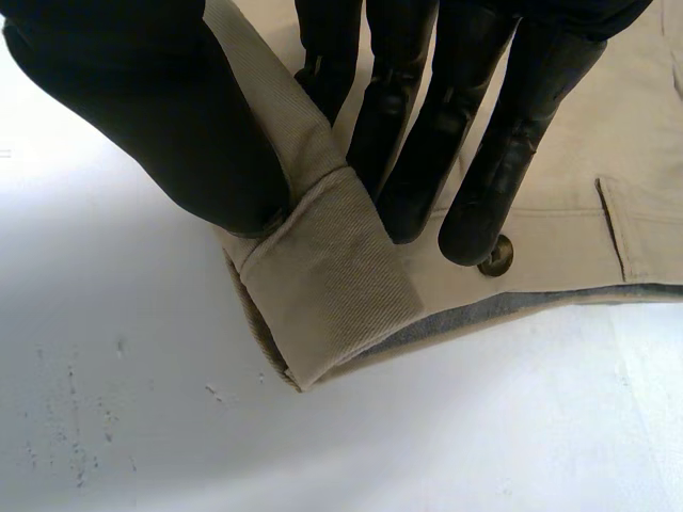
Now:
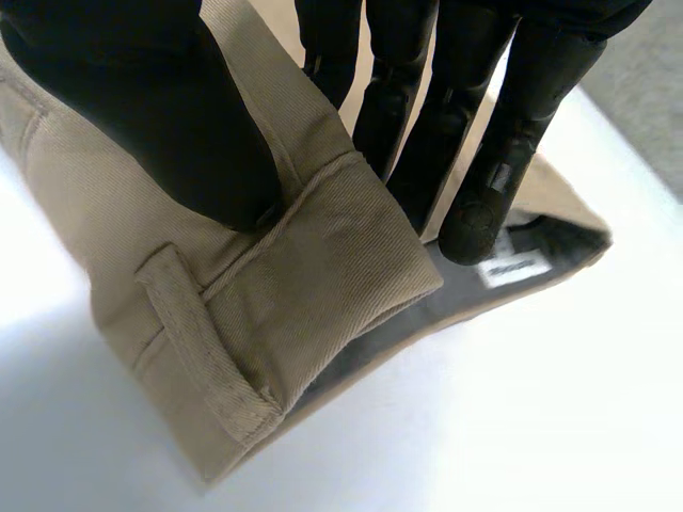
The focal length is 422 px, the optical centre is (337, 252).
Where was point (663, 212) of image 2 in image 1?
out of view
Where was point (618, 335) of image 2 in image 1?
out of view
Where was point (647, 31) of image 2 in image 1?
out of view
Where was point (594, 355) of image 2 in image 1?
out of view
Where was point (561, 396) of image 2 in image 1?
out of view
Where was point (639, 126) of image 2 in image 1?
out of view
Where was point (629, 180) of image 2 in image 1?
out of view
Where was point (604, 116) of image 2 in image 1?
out of view
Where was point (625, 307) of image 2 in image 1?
out of view
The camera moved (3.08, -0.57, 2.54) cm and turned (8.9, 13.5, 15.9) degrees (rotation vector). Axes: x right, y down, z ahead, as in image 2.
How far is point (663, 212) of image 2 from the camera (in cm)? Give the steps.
Match in image 1: out of view, so can't triangulate
Depth by eye ≈ 50.2 cm
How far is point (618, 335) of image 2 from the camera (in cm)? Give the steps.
Match in image 1: out of view, so can't triangulate
Depth by eye ≈ 29.3 cm
